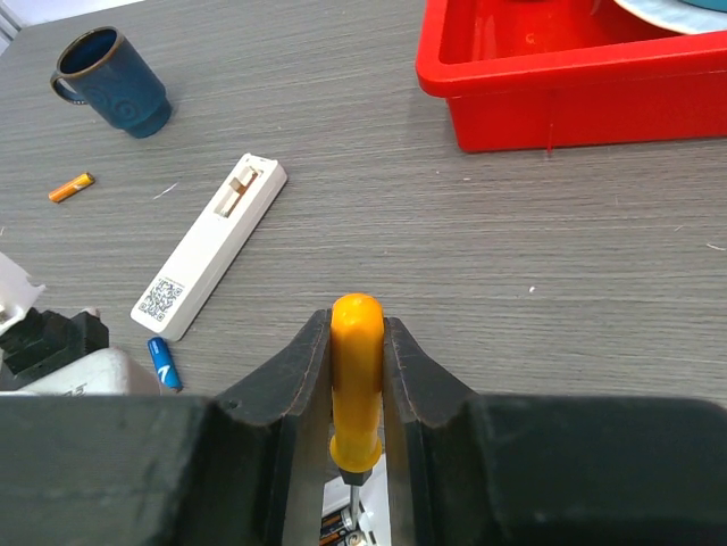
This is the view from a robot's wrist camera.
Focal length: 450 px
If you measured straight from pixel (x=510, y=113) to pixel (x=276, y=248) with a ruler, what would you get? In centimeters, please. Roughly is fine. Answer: 18 cm
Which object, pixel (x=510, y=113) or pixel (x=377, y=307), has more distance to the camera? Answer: Pixel (x=510, y=113)
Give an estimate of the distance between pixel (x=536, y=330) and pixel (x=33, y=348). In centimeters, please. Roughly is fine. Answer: 22 cm
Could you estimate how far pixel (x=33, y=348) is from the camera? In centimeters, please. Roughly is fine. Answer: 9 cm
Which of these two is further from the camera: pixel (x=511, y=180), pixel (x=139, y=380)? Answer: Pixel (x=511, y=180)
